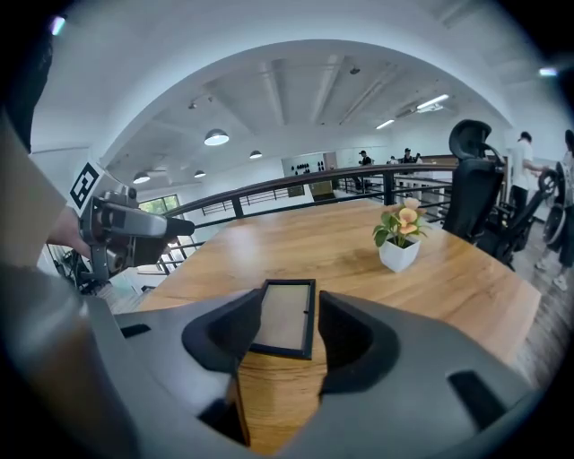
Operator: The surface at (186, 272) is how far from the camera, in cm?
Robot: 37.7
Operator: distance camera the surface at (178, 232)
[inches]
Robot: 7.2
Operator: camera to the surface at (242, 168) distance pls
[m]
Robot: 5.371
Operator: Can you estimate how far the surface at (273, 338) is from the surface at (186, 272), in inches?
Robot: 15.2
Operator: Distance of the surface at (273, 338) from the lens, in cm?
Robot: 16.4
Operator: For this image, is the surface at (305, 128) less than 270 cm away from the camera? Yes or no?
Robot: no
